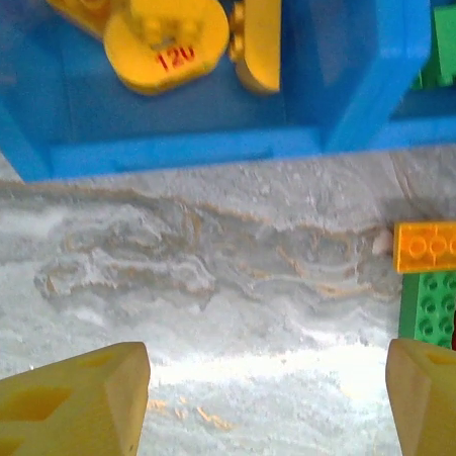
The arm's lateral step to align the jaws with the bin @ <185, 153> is 1.5 in left.
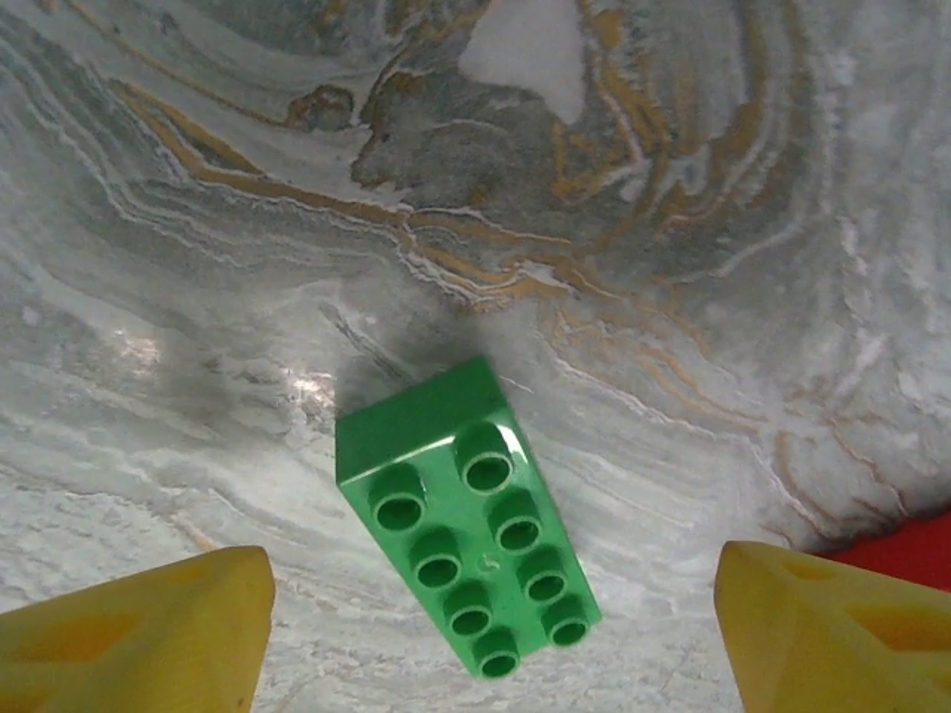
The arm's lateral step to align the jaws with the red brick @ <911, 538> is 4.6 in right.
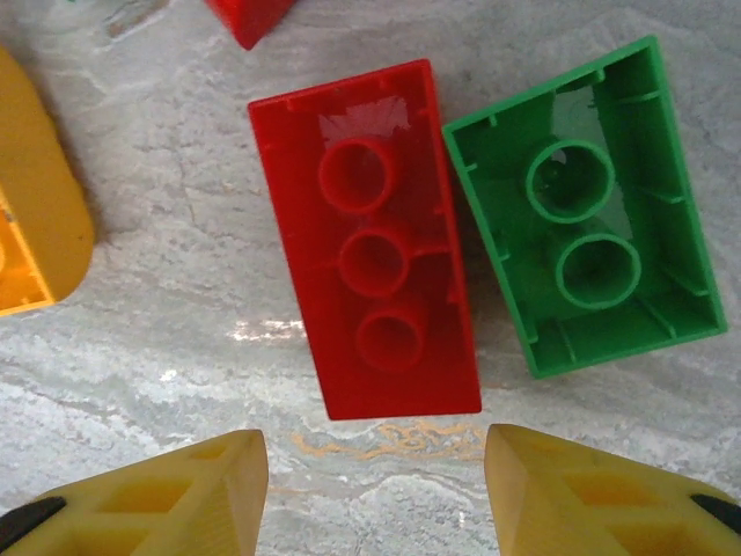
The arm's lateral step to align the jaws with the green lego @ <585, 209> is 1.3 in right.
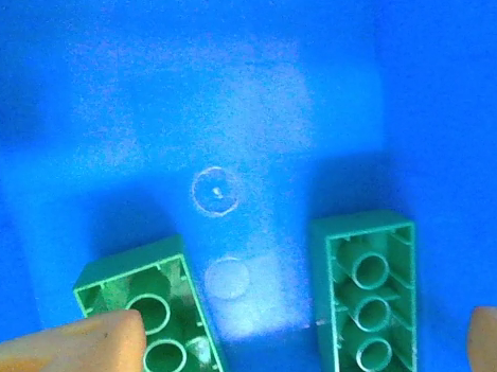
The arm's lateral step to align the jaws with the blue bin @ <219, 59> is 1.1 in left.
